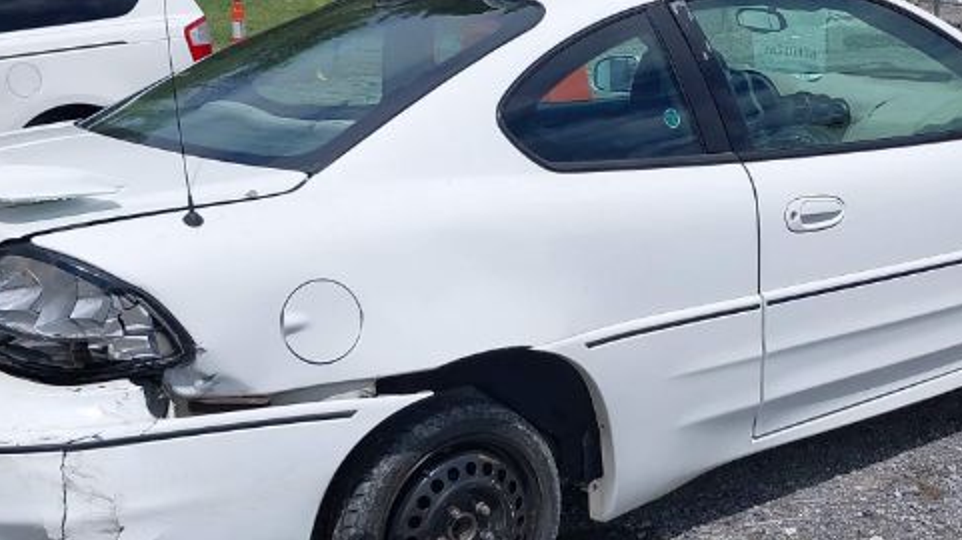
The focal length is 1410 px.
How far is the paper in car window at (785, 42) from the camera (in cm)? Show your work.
Opposite edges: (742, 24), (828, 24)
Real size ~ 25.8 cm
Apparent size = 828 - 742 = 86 px
Distance = focal length * real size / apparent size = 1410 * 25.8 / 86 = 423.0 cm
